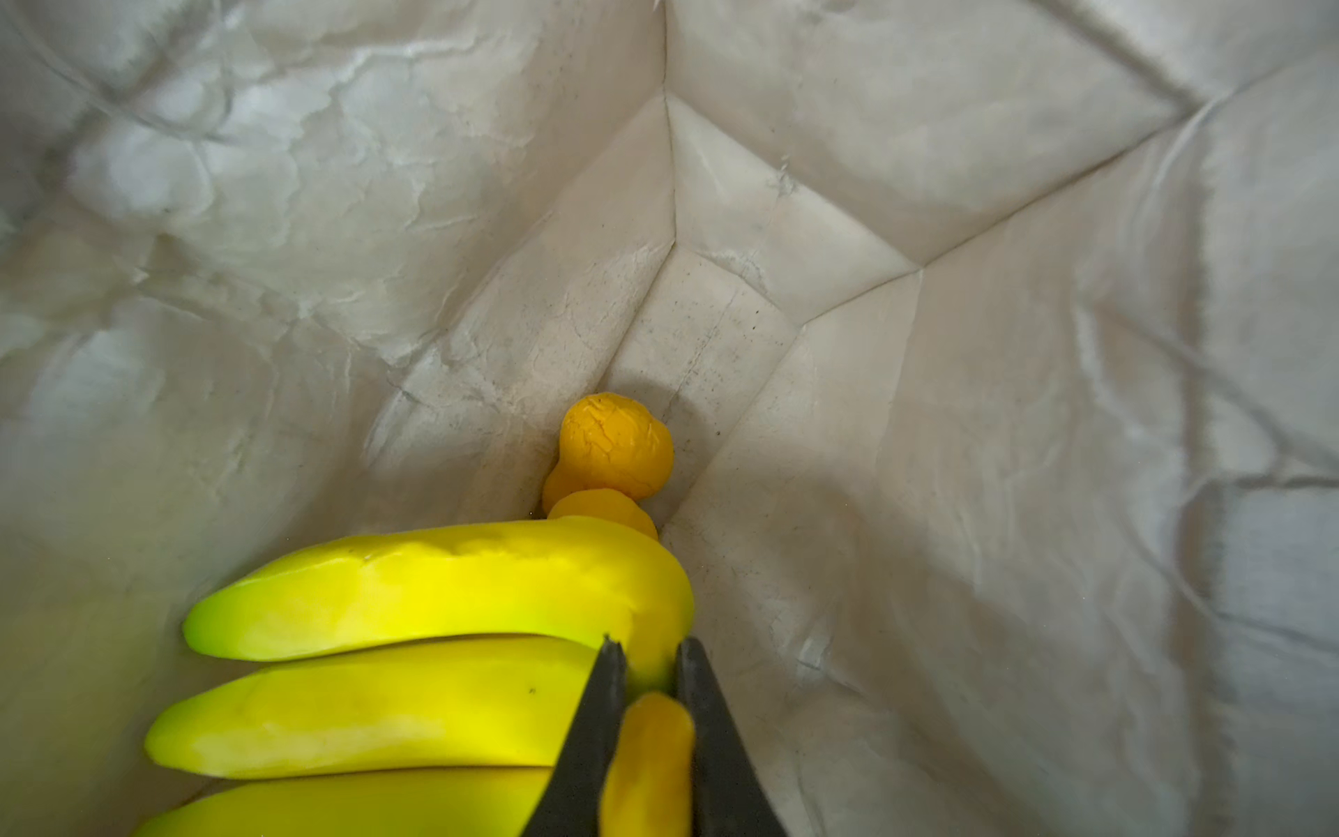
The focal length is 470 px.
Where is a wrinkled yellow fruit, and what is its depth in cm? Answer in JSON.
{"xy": [648, 780], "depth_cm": 6.3}
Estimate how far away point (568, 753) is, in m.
0.066
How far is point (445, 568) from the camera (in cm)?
11.9
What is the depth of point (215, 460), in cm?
13.1
